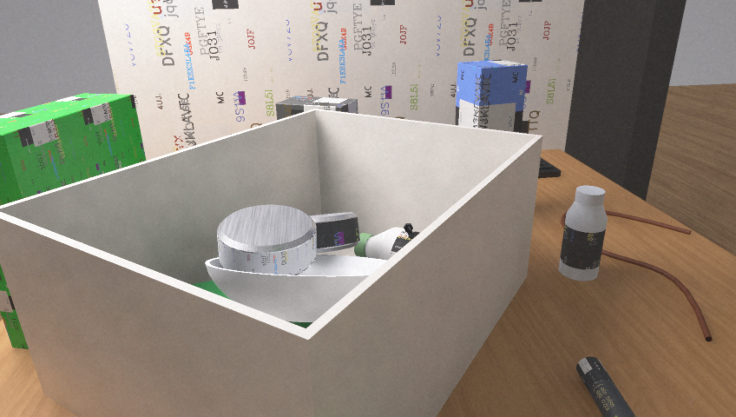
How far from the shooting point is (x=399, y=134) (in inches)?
24.69

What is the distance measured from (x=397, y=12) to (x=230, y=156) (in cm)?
52.7

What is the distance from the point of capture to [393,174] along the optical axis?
65.1 cm

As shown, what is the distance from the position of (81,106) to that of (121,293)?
0.933 ft

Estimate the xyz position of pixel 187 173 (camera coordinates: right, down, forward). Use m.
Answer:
(-0.183, -0.036, 0.522)

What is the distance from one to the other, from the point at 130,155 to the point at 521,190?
0.417 metres

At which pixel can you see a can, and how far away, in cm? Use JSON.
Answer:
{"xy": [267, 241], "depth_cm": 42.2}

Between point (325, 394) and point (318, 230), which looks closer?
point (325, 394)

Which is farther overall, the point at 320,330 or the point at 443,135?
the point at 443,135

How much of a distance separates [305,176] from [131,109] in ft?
0.743

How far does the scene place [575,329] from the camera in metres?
0.512

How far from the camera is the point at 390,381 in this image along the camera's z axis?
0.318 m

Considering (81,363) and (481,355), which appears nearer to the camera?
(81,363)

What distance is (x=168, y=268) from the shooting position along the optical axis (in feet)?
1.724

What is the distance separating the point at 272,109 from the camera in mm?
989

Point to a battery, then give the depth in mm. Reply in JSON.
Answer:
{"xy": [602, 388], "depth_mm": 409}

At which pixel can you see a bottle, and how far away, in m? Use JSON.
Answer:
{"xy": [583, 234], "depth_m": 0.576}

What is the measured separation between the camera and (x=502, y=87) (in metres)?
0.674

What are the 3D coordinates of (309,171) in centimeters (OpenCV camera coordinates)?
(-7.9, -5.0, 69.7)

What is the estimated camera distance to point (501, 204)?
0.456 m
